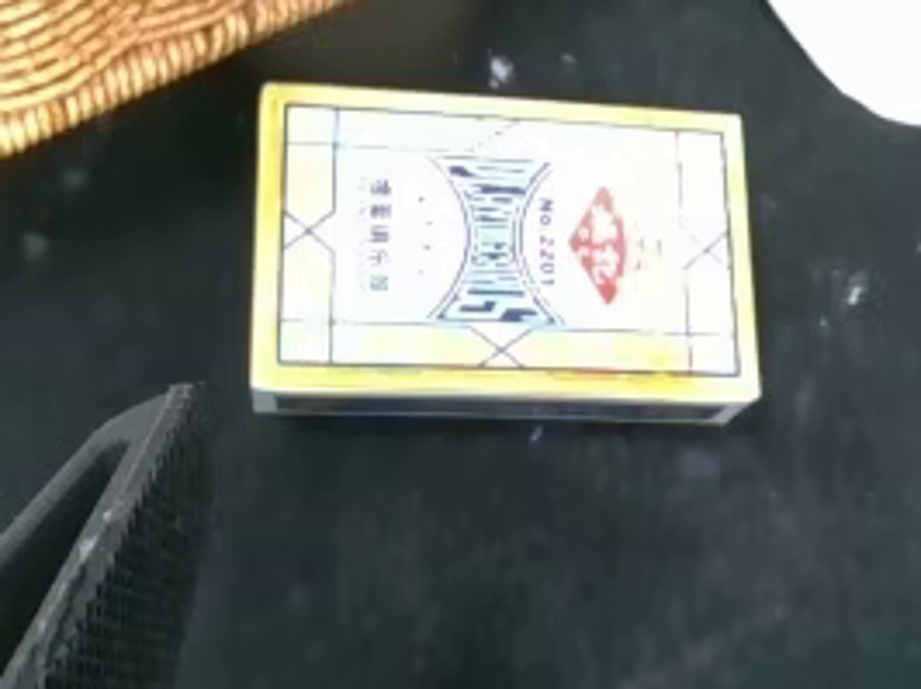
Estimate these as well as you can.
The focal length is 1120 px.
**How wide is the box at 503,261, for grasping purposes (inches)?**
2.5 inches

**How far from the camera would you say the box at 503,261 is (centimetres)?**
21.3 centimetres

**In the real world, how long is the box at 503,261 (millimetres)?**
94 millimetres

